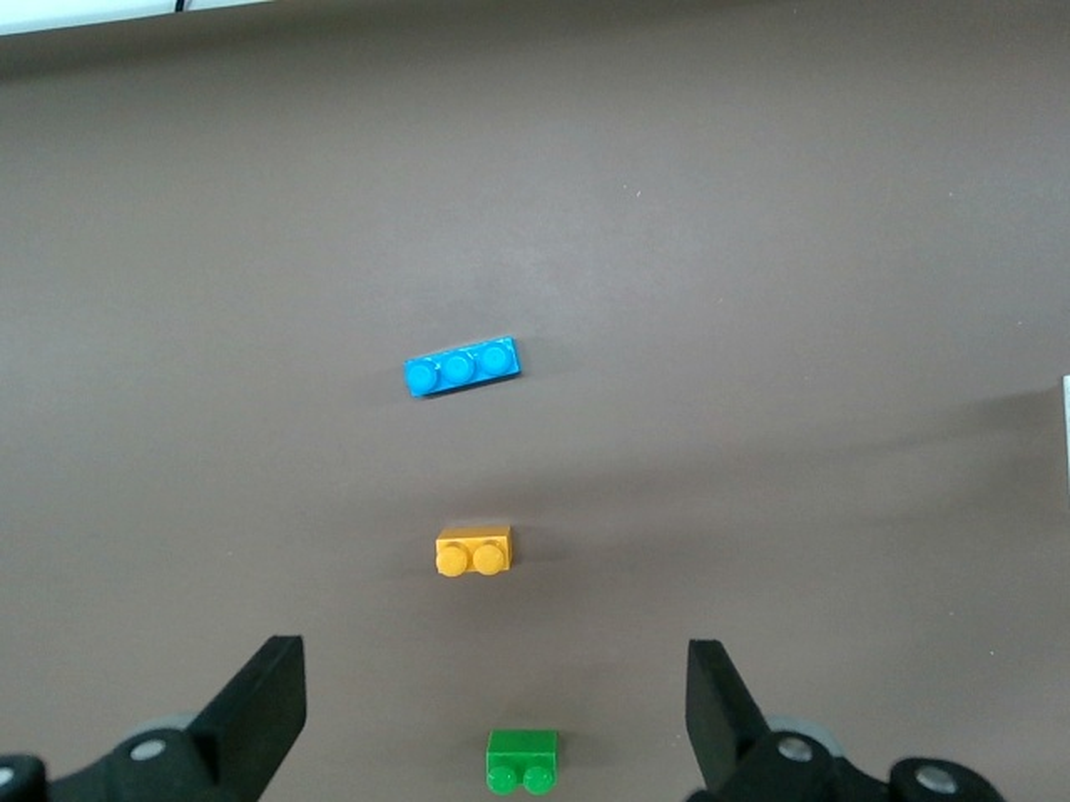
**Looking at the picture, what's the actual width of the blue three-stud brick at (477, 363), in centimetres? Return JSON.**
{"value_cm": 3.4}

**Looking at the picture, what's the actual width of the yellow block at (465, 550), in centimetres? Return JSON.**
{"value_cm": 3.8}

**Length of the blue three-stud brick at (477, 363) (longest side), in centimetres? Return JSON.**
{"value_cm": 9.5}

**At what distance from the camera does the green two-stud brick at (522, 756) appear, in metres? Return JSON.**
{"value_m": 0.581}

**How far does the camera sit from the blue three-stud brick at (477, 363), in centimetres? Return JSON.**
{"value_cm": 54.6}

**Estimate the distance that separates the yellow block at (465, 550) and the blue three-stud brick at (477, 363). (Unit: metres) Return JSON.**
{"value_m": 0.161}

